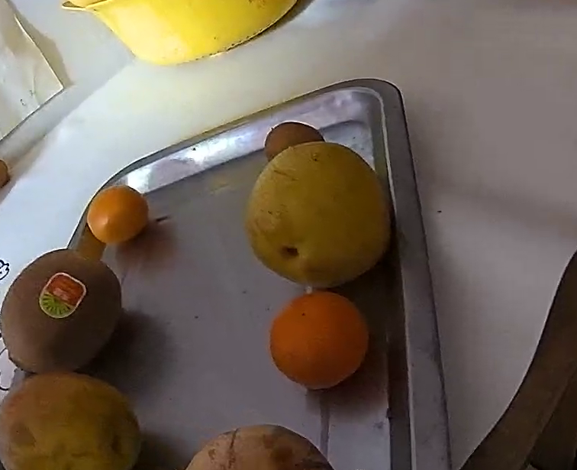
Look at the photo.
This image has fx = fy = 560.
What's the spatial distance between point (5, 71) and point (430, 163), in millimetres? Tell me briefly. approx 423 millimetres
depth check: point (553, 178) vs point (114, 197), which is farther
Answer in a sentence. Point (114, 197) sits farther back.
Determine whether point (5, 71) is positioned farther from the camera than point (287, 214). yep
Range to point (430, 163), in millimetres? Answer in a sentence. Point (430, 163) sits about 291 millimetres away.
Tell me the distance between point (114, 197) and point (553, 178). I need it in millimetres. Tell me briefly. About 236 millimetres apart.
